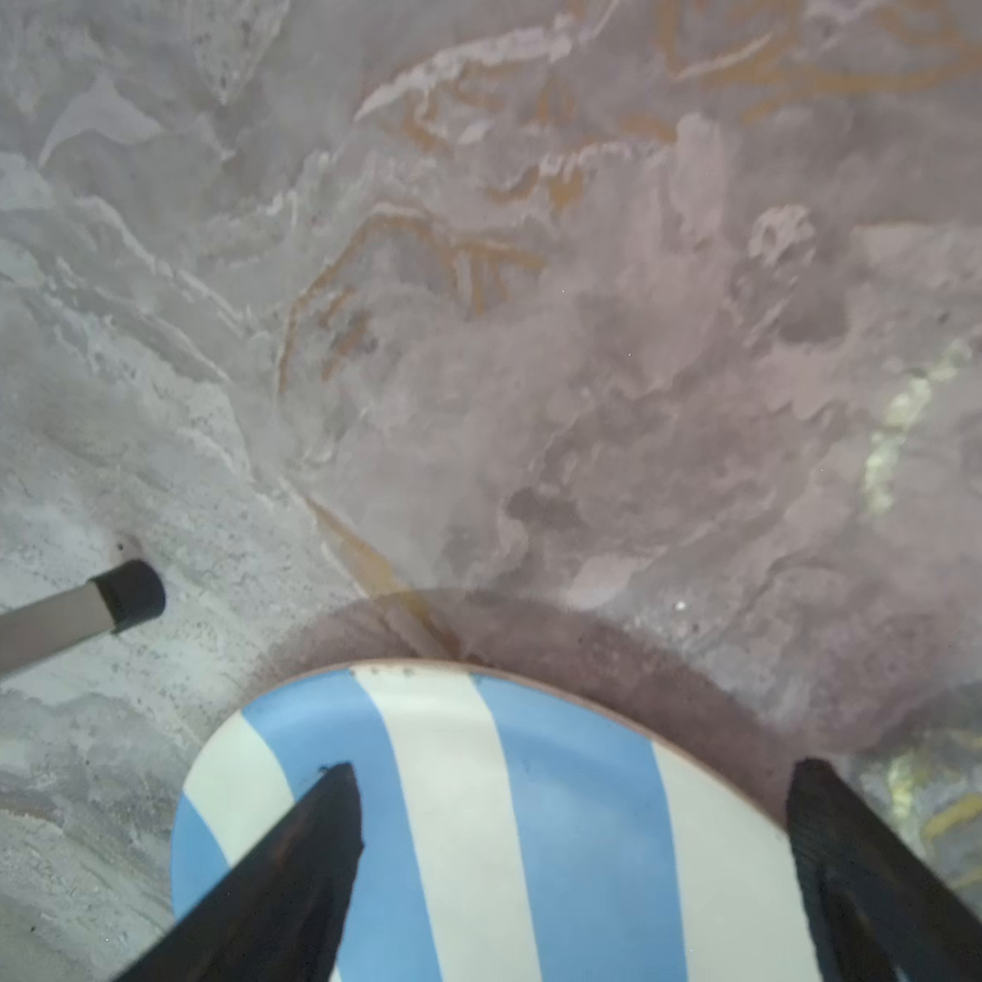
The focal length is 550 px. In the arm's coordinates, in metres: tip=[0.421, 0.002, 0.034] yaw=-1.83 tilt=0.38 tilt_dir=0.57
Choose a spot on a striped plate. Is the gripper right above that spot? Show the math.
Striped plate: at (564, 853)
Spot straight below the gripper: (593, 736)
Gap right in the image ≈ -0.007 m
Gap up in the image ≈ -0.031 m
Image right, in the arm's axes = (cos(yaw), sin(yaw)) = (cos(-1.83), sin(-1.83)) = (-0.256, -0.967)
Image up, in the arm's axes = (-sin(yaw), cos(yaw)) = (0.967, -0.256)
Move = gap right × image right + gap up × image up = -0.007 × (-0.256, -0.967) + (-0.031) × (0.967, -0.256) = (-0.028, 0.015) m
New position = tip + move = (0.421, 0.002) + (-0.028, 0.015) = (0.393, 0.017) m
Length of the move = √((-0.028)² + 0.015²) = 0.032 m
Lined up (within 0.02 m)? 0.032 ≥ 0.02, so no
